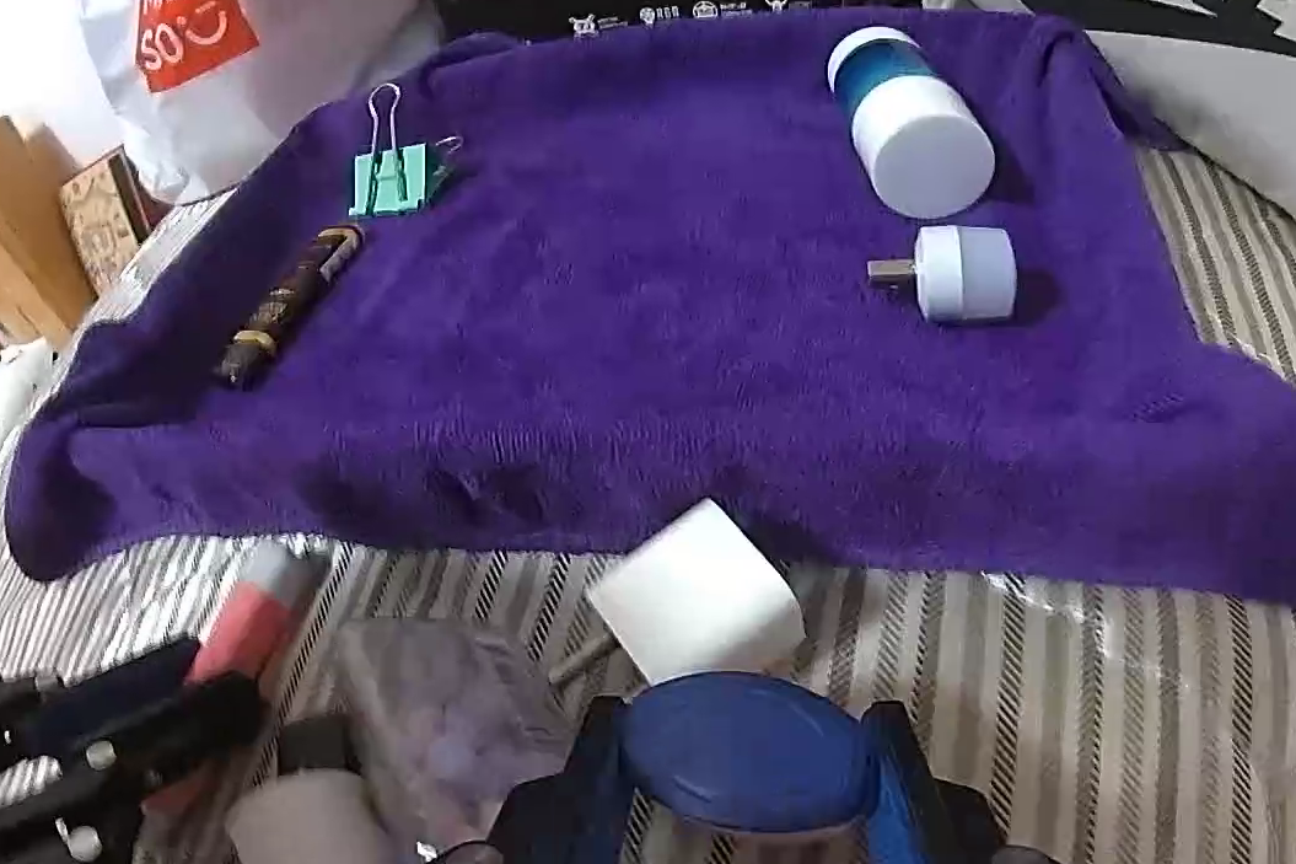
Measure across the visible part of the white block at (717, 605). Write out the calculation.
Real span ≈ 2.8 cm
Edges: (634, 665), (774, 565)
Apparent span = √((774 - 634)² + (665 - 565)²) = 172 px
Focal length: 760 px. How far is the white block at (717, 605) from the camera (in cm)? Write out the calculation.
Distance = focal length · real span / apparent span = 760 · 2.8 / 172 = 12.4 cm
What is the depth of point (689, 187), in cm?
22.7
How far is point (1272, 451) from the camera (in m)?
0.11
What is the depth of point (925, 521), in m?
0.13
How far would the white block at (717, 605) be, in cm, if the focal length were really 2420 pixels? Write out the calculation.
Distance = focal length · real span / apparent span = 2420 · 2.8 / 172 = 39.4 cm
